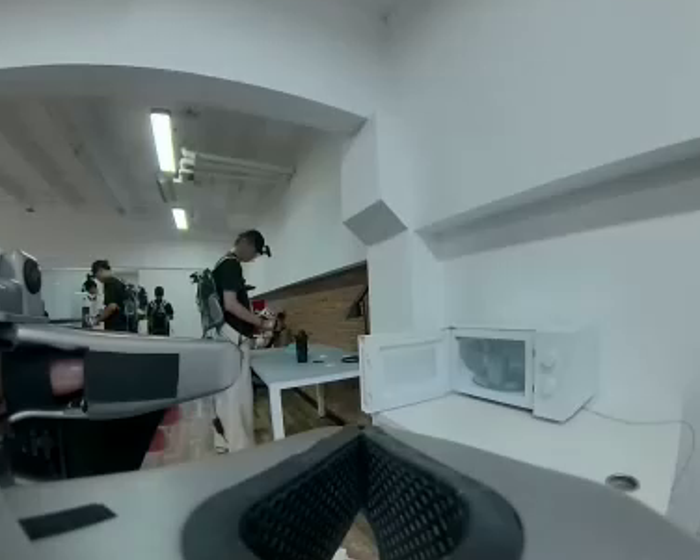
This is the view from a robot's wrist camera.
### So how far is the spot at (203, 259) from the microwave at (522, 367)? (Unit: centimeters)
It's about 598.5 centimeters.

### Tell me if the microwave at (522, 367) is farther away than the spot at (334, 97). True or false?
false

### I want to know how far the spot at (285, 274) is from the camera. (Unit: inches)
It's about 133.6 inches away.

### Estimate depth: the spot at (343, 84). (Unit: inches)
Close to 54.1 inches.

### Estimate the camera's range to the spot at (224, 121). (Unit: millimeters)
About 2721 millimeters.

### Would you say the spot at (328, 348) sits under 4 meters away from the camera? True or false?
true

